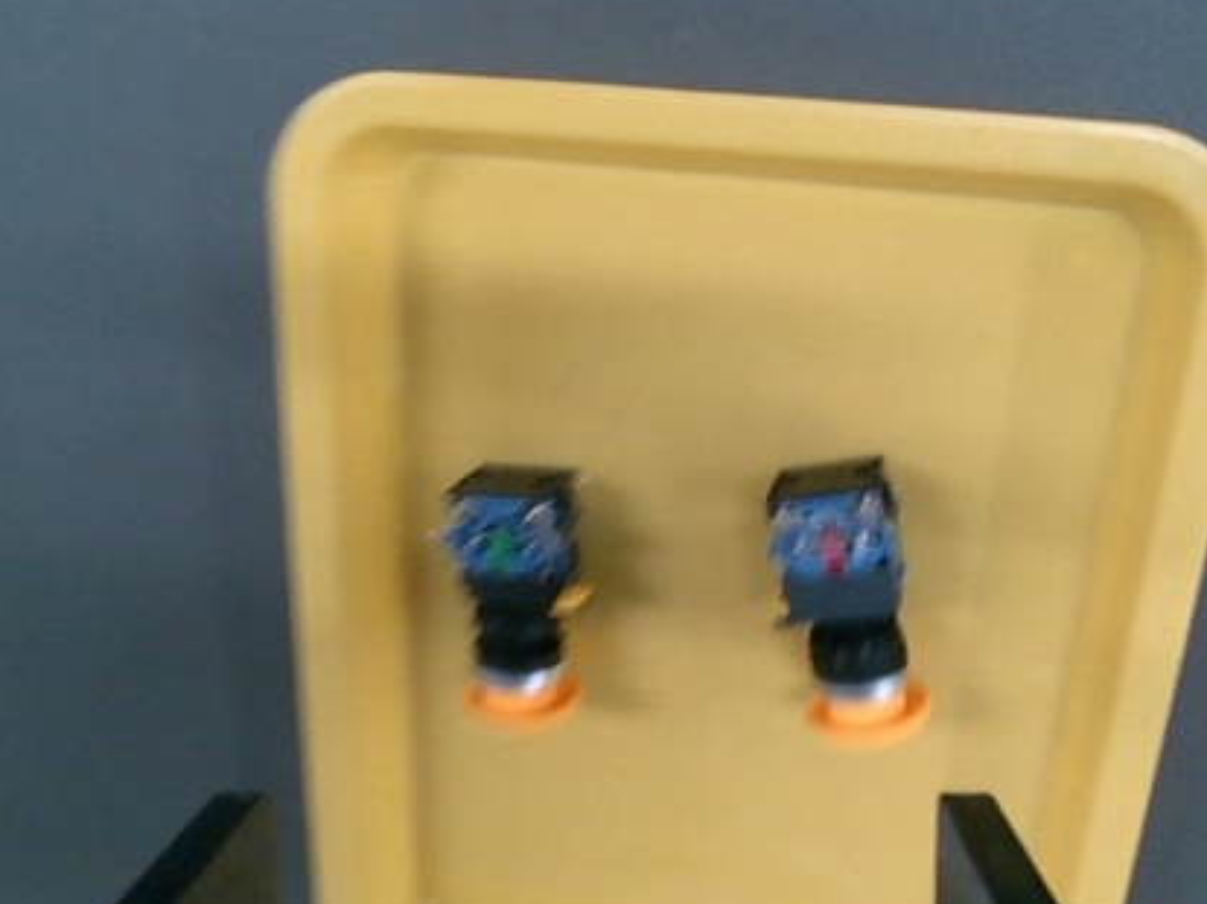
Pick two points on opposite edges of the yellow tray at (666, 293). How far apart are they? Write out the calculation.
True span ≈ 26.4 cm
Edge pixels: (292, 569), (1181, 637)
Apparent span = sqrt((1181 - 292)^2 + (637 - 569)^2) = 892 px
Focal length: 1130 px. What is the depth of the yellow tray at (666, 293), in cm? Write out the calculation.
Distance from the camera = focal length * true span / apparent span = 1130 * 26.4 / 892 = 33.4 cm
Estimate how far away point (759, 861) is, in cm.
39.1
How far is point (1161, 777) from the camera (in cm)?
35.2
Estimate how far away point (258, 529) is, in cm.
39.8
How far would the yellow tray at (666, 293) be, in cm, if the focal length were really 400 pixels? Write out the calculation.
Distance from the camera = focal length * true span / apparent span = 400 * 26.4 / 892 = 11.8 cm
